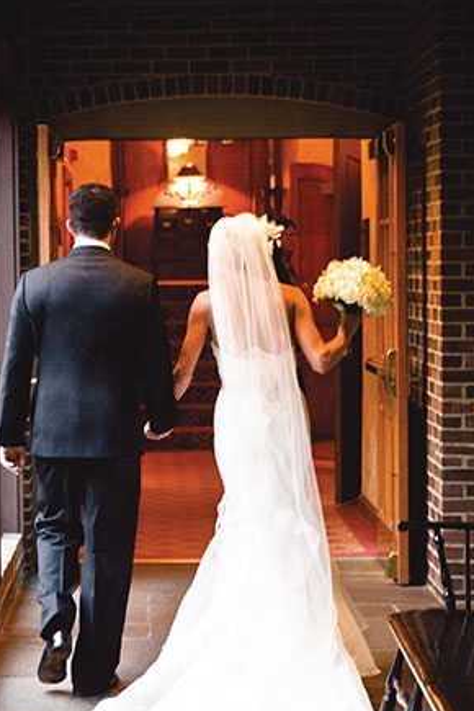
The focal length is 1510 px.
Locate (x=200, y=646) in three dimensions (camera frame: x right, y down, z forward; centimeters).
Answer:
(-13, 99, 514)

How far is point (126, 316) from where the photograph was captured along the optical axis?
17.9 ft

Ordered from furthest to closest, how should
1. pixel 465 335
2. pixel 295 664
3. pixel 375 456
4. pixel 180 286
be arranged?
pixel 180 286
pixel 375 456
pixel 465 335
pixel 295 664

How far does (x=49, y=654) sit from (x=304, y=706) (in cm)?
104

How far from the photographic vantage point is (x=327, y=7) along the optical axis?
8099 mm

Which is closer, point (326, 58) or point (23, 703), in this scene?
point (23, 703)

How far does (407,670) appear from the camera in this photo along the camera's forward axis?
19.5ft

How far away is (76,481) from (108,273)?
77 cm

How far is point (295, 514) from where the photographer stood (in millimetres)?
5249

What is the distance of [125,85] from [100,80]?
134mm

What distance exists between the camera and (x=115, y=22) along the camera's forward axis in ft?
26.4

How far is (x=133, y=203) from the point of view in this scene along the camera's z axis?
15.2 meters

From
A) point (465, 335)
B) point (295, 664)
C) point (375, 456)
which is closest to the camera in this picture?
point (295, 664)

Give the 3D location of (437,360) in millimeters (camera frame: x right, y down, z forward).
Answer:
(975, 23, 7403)

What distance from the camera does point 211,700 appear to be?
16.4 ft

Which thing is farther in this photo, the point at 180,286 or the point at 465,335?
the point at 180,286

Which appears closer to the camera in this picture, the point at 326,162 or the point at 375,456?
the point at 375,456

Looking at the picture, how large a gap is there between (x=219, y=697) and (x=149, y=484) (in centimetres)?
626

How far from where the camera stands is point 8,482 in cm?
785

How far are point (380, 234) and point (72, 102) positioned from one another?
5.98ft

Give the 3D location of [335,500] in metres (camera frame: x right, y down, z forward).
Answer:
(0.66, 0.97, 10.09)

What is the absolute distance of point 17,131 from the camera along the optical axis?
7.84 metres

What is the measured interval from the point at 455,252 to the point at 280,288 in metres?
1.99
